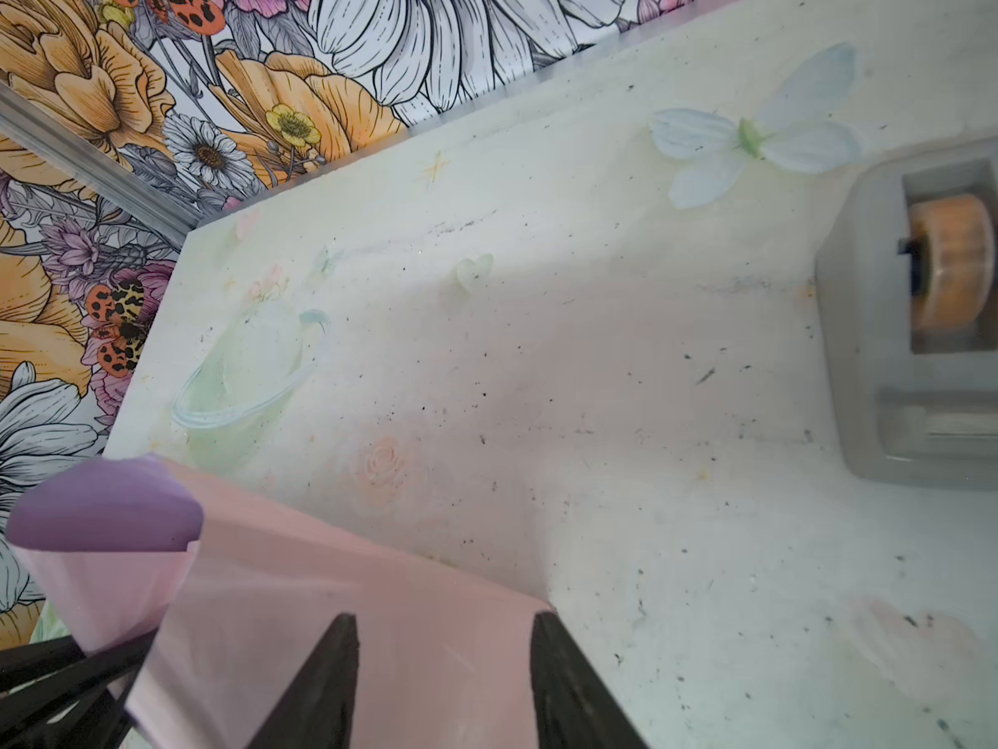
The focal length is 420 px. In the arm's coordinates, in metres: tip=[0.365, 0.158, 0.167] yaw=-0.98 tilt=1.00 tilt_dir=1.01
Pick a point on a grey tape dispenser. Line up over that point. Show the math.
Grey tape dispenser: at (932, 311)
Going straight down, the gripper lands at: (603, 610)
Error right in the image ≈ 0.142 m
Error up in the image ≈ 0.096 m
Image right, in the arm's axes = (cos(yaw), sin(yaw)) = (cos(-0.98), sin(-0.98)) = (0.557, -0.830)
Image up, in the arm's axes = (-sin(yaw), cos(yaw)) = (0.830, 0.557)
Move = error right × image right + error up × image up = 0.142 × (0.557, -0.830) + 0.096 × (0.830, 0.557) = (0.159, -0.064) m
New position = tip + move = (0.365, 0.158) + (0.159, -0.064) = (0.524, 0.094) m
Distance to move = √(0.159² + (-0.064)²) = 0.171 m
Already lined up (within 0.02 m)? 0.171 ≥ 0.02, so no
